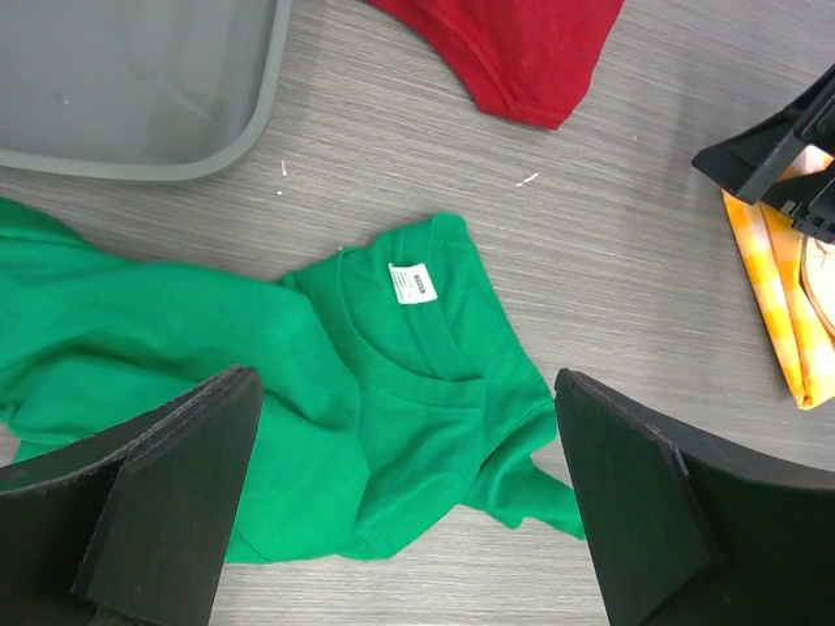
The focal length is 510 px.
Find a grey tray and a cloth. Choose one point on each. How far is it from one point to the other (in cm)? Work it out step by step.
Grey tray: at (125, 90), depth: about 32.5 cm
Cloth: at (360, 463), depth: about 30.3 cm
Difference across the image: about 27.8 cm
Depth difference = 32.5 - 30.3 = 2.2 cm
Distance = sqrt(difference across the image^2 + depth difference^2) = sqrt(27.8^2 + 2.2^2) = 27.9 cm
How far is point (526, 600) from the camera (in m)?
0.392
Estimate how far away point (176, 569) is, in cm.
9.6
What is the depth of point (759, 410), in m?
0.462
